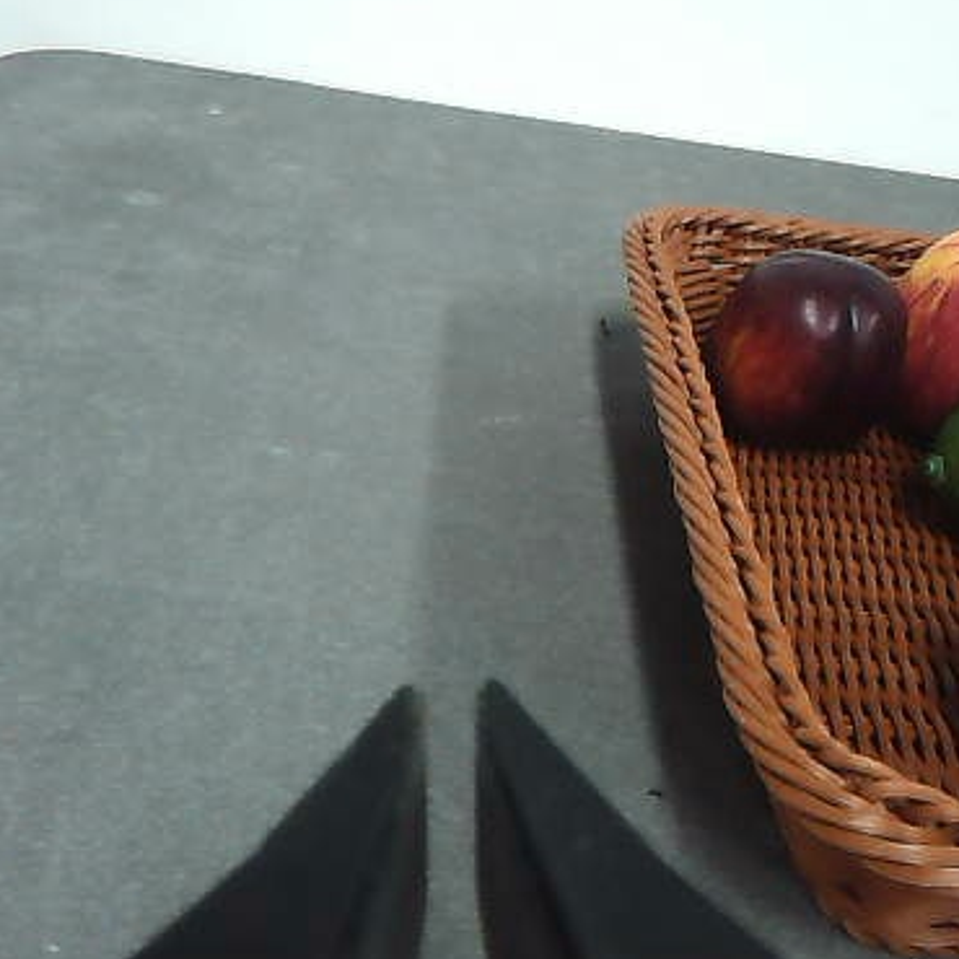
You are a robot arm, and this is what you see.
Grasp planning: width of the dark purple fruit?
5.9 cm
Next: the dark purple fruit or the wicker basket, which is closer to the camera?
the wicker basket
